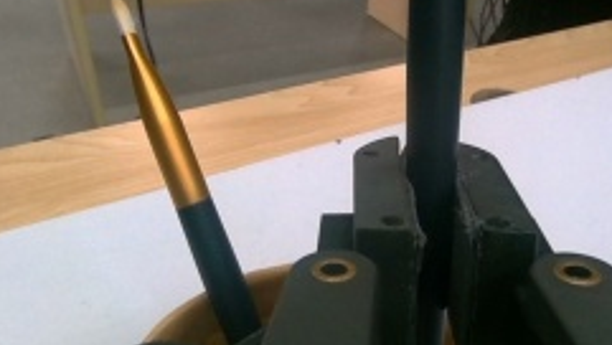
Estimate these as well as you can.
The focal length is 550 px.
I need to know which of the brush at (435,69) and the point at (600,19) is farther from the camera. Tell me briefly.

The point at (600,19) is deeper.

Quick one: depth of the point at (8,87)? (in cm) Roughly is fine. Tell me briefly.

It's roughly 180 cm from the lens.

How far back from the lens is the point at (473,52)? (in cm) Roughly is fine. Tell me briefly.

The point at (473,52) sits about 45 cm away.

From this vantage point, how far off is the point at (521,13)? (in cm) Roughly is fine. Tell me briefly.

It's roughly 136 cm from the lens.

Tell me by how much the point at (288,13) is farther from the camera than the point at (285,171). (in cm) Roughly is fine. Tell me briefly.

197 cm.

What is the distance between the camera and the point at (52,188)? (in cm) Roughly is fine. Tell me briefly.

30 cm or so.

